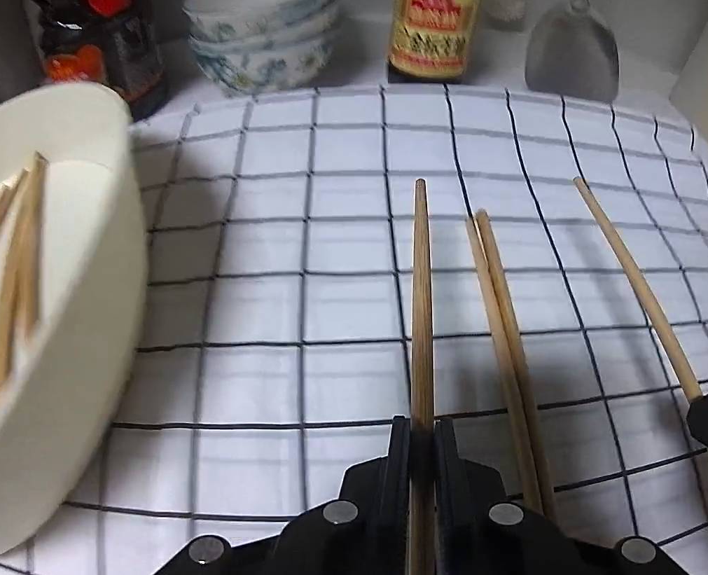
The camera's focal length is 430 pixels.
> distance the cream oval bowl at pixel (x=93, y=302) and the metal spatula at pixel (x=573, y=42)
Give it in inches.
Roughly 14.5 inches.
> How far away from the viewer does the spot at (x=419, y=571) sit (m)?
0.097 meters.
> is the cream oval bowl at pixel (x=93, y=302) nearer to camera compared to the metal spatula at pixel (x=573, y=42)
yep
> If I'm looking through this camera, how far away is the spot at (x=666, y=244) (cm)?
Depth: 23.7 centimeters.
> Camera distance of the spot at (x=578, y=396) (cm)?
Around 17.8 centimeters.
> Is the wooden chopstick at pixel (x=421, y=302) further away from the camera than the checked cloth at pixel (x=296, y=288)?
nope
